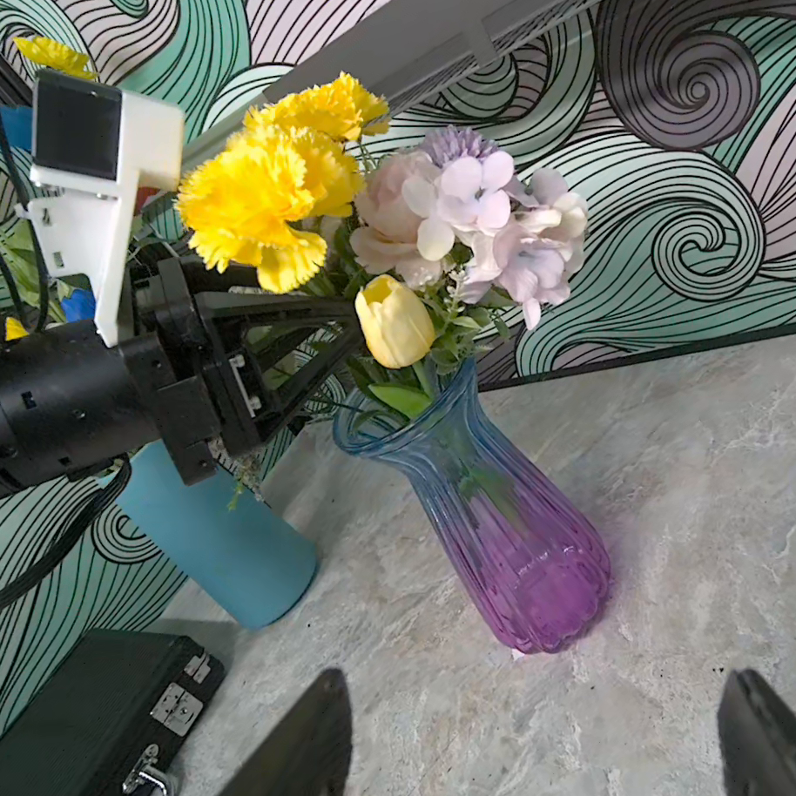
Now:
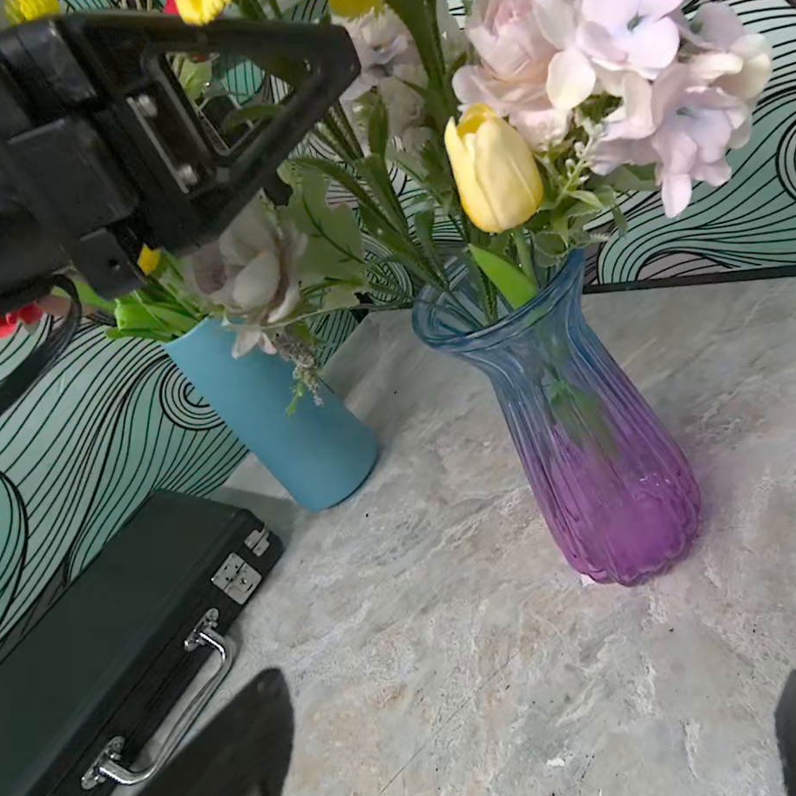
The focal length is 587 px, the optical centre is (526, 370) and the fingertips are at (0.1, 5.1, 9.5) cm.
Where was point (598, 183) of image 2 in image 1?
[473, 309]
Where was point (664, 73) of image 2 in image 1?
[501, 231]
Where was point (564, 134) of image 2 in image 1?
[436, 278]
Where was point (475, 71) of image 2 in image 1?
[365, 233]
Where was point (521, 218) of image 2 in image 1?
[417, 357]
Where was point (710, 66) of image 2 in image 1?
[537, 221]
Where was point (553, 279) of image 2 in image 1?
[449, 384]
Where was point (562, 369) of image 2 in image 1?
[468, 462]
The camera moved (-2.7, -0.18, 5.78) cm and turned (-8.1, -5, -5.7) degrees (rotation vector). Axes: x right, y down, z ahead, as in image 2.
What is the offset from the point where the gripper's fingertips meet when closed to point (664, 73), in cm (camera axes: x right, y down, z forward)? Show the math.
Match in image 1: (501, 231)
Lens distortion: small
Without the rotation = (501, 231) rotated by (8.1, 5, 5.7) degrees = (571, 140)
Disparity in x = 571 - 664 = -93 px
Pixels from centre = 571 - 526 = 45 px
Depth = (focal length · move right - pixels from centre · move ahead) / disparity = (587 · (-2.7) - 45 · 5.78) / (-93) = (-1584.9 - 260.1) / (-93) = -1845 / (-93) = 19.8 cm
Right of the camera ≈ 4.6 cm
Down from the camera ≈ -9.3 cm
From the fingertips = (right, down, depth) - fingertips = (4.6, -9.3, 19.8) - (0.1, 5.1, 9.5) = (4.5, -14.4, 10.3) cm
Between the fingers? no
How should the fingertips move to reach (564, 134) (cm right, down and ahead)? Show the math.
Match in image 1: (436, 278)
Lens distortion: small
Without the rotation = (436, 278) rotated by (8.1, 5, 5.7) degrees = (500, 186)
Disparity in x = 500 - 564 = -64 px
Pixels from centre = 500 - 526 = -26 px
Depth = (focal length · move right - pixels from centre · move ahead) / disparity = (587 · (-2.7) - (-26) · 5.78) / (-64) = (-1584.9 - (-150.28)) / (-64) = -1434.62 / (-64) = 22.4 cm
Right of the camera ≈ 1.4 cm
Down from the camera ≈ -8.4 cm
From the fingertips = (right, down, depth) - fingertips = (1.4, -8.4, 22.4) - (0.1, 5.1, 9.5) = (1.3, -13.5, 12.9) cm
Between the fingers? no
